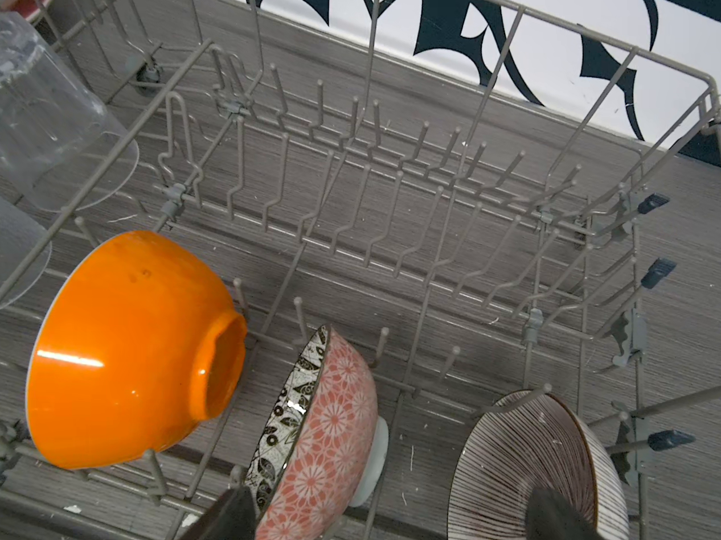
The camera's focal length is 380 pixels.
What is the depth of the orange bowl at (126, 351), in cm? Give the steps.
Real size ≈ 8.5 cm
Opposite edges: (71, 275), (180, 440)
Apparent size = √((180 - 71)² + (440 - 275)²) = 198 px
Depth = focal length · real size / apparent size = 380 · 8.5 / 198 = 16.3 cm
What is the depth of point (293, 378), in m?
0.176
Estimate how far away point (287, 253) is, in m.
0.343
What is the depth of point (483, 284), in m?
0.359
